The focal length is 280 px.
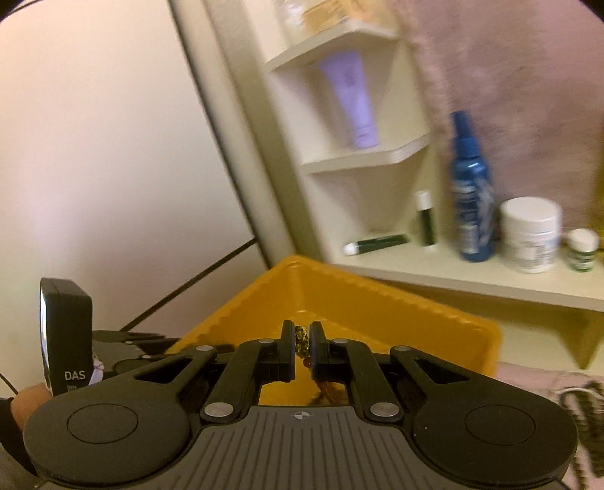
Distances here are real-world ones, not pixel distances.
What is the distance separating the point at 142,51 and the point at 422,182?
1.629ft

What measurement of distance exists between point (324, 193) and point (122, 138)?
320 mm

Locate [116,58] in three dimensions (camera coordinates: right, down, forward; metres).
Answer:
(-0.307, -0.331, 0.297)

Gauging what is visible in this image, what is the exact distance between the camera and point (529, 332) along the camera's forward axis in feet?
0.828

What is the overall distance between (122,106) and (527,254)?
56.0cm

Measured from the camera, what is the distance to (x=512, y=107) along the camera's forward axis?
7.31 inches

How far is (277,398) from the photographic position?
265 mm

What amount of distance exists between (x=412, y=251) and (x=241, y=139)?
0.318 metres

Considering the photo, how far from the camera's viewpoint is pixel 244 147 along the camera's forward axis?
0.434 meters

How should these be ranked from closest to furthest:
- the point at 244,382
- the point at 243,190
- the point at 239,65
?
the point at 244,382 < the point at 239,65 < the point at 243,190

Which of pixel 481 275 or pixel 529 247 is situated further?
pixel 481 275

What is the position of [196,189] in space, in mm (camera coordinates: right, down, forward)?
(-178, -117, 437)

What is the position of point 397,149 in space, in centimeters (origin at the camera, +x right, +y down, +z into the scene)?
(8.4, -9.8, 22.9)

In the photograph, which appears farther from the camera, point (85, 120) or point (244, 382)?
point (85, 120)

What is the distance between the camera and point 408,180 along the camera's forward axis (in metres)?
0.329

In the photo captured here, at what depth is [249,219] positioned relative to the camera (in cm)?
52.5

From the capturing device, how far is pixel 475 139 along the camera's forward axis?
210mm

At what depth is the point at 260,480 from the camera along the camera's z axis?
36mm

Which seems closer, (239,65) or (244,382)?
(244,382)

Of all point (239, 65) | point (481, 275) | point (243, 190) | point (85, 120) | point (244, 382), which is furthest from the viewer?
point (243, 190)

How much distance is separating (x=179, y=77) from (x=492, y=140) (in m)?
0.477

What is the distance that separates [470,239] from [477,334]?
3.77 inches

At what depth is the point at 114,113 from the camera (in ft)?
1.050
